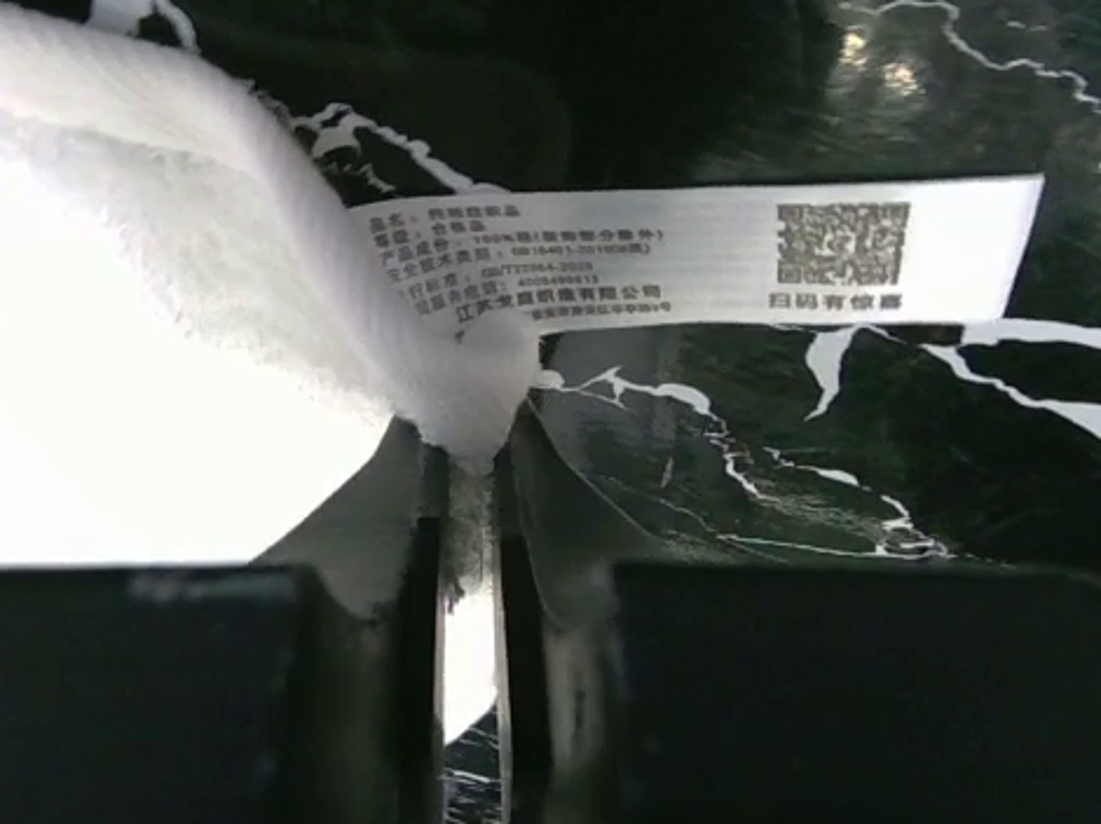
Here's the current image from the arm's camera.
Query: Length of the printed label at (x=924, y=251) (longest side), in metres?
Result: 0.081 m
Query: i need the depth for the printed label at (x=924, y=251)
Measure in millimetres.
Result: 112 mm
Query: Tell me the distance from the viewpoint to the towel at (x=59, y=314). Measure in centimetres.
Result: 14.8 cm
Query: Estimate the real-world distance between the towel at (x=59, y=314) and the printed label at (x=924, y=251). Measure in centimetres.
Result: 12.8 cm
